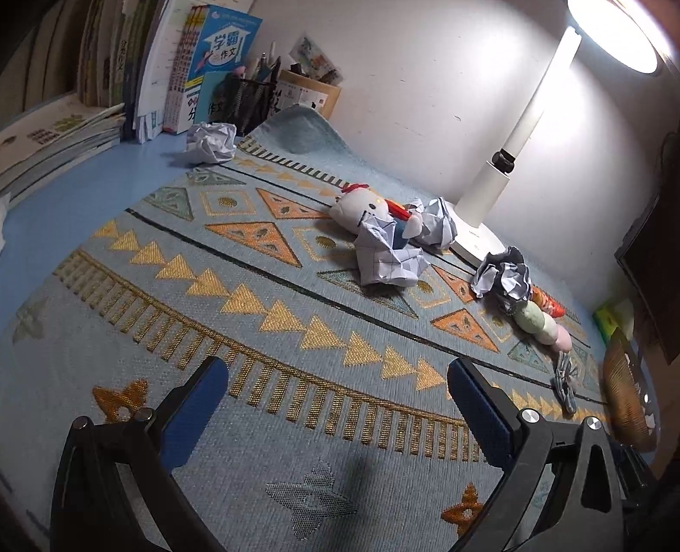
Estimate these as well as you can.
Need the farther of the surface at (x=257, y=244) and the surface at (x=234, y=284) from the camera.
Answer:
the surface at (x=257, y=244)
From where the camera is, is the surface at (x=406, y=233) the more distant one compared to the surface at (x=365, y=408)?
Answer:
yes
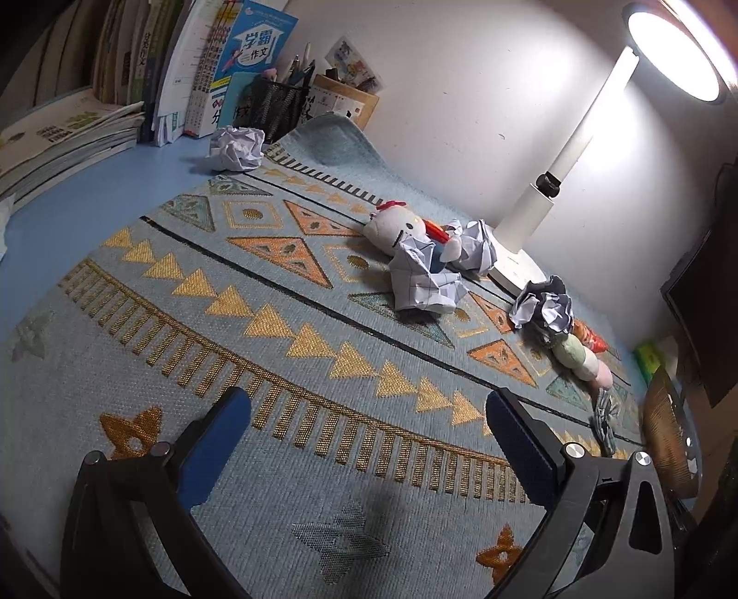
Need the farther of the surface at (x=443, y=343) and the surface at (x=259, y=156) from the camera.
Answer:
the surface at (x=259, y=156)
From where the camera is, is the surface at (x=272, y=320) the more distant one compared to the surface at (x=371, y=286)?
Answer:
no
